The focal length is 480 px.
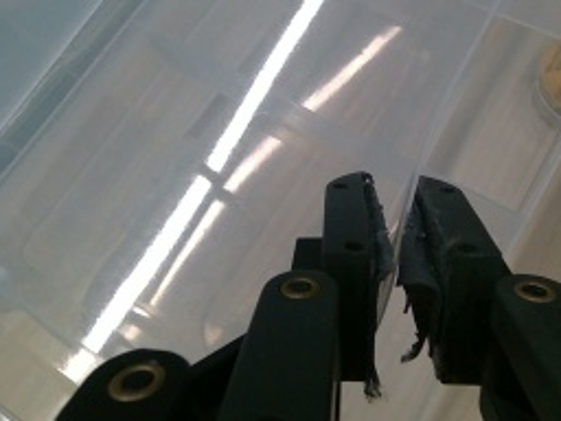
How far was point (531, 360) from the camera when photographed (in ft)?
0.192

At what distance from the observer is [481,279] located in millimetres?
76

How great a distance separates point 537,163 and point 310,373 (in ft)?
0.889

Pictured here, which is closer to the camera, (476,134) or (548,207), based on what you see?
(548,207)

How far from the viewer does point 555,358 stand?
0.056 metres

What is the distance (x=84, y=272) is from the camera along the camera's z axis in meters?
0.321

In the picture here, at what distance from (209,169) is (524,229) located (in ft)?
0.652

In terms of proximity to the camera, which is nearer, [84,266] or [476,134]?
[476,134]

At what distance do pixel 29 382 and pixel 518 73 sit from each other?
36.9 cm

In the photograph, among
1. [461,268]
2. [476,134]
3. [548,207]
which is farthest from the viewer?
[476,134]

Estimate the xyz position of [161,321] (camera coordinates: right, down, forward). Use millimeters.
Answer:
(-69, 66, 299)

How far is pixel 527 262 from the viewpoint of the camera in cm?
26.1

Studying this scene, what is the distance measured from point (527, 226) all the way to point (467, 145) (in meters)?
0.063

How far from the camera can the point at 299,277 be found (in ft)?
0.254

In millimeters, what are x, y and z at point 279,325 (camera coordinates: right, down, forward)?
(0, 16, 67)

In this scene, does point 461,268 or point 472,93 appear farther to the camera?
point 472,93

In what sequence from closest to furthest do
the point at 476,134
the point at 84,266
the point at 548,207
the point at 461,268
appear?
the point at 461,268 → the point at 548,207 → the point at 476,134 → the point at 84,266

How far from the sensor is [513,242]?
262mm

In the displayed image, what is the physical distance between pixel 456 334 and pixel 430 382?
0.662 ft

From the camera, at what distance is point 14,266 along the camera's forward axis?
13.19 inches

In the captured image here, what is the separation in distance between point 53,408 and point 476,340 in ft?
1.001

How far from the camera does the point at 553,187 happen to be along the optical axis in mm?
268

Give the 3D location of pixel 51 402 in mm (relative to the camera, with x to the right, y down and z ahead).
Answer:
(-137, 116, 315)
